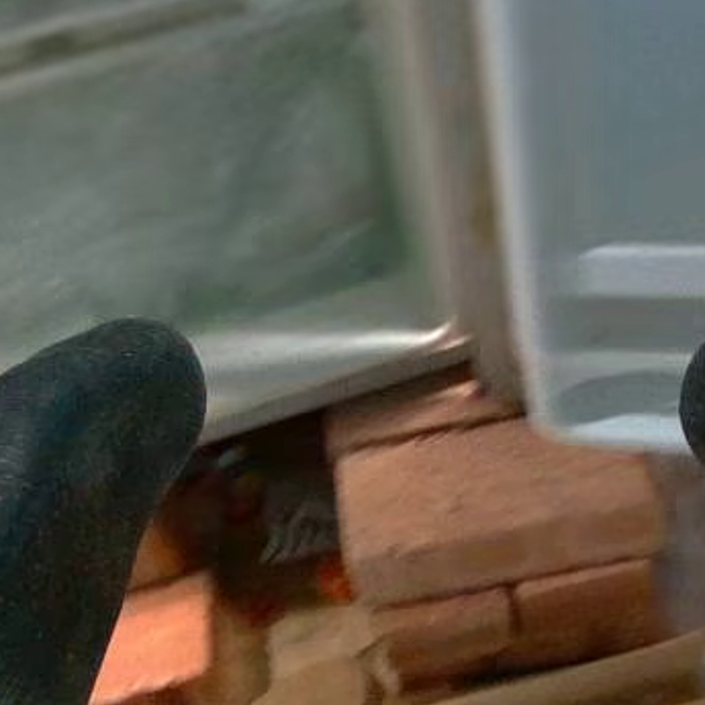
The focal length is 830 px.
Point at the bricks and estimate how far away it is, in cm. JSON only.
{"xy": [493, 522], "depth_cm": 52.9}
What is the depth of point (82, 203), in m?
0.548
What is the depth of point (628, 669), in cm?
58.6
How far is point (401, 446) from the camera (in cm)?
58.5
